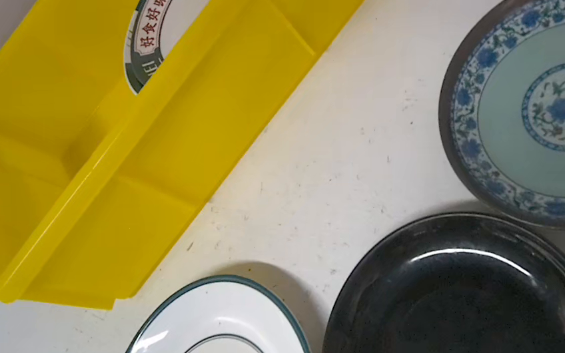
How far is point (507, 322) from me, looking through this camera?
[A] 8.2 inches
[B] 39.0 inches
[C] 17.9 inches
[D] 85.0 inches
A

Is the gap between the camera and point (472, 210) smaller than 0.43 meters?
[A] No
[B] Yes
B

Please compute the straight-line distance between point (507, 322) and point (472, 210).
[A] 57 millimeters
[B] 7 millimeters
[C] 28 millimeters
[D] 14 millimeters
A

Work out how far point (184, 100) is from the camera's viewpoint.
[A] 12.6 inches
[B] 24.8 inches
A

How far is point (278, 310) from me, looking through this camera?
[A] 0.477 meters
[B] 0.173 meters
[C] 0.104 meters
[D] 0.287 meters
D

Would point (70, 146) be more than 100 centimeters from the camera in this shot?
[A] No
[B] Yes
A

